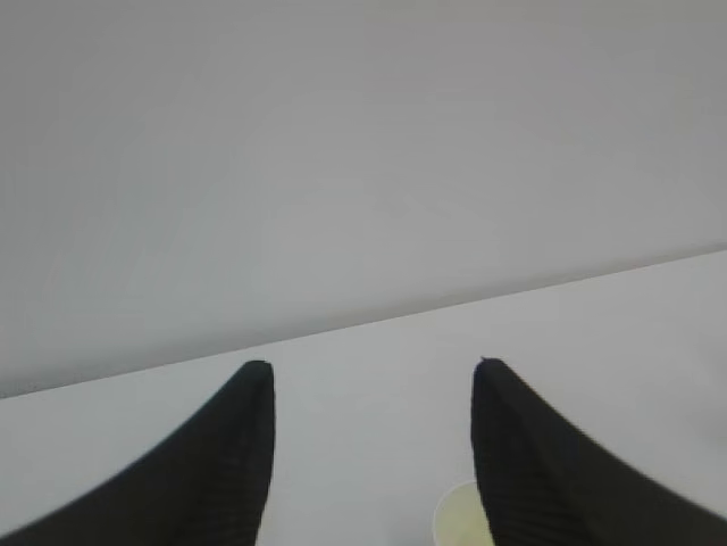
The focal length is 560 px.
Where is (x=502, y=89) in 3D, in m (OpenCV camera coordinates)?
(0.129, -0.153, 0.521)

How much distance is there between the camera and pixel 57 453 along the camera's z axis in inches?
19.54

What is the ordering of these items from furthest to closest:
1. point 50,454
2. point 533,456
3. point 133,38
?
point 50,454 → point 133,38 → point 533,456

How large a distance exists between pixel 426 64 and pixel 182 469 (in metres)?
0.46

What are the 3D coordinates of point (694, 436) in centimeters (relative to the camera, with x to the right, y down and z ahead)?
(29.1, 16.0, 49.6)

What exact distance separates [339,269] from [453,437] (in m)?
0.20

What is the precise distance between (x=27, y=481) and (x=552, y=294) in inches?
22.42

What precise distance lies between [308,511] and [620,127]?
476mm

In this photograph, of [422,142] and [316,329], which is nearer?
[422,142]

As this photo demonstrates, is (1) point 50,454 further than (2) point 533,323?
No

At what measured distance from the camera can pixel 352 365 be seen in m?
0.58

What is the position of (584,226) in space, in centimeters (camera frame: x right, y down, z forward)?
(25.5, -3.2, 65.0)

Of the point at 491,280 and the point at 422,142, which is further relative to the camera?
the point at 491,280

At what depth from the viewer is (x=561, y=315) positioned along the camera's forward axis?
0.64m

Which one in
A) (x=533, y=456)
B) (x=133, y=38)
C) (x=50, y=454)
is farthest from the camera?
(x=50, y=454)

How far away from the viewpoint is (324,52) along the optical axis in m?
0.46

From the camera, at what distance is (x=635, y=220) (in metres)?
0.67

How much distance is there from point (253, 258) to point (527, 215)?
30.0 centimetres

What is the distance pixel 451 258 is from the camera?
2.051 feet

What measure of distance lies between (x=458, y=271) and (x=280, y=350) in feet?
0.72

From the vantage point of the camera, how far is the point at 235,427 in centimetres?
9.3

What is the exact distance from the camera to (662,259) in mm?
724

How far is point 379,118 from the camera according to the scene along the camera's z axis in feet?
1.66
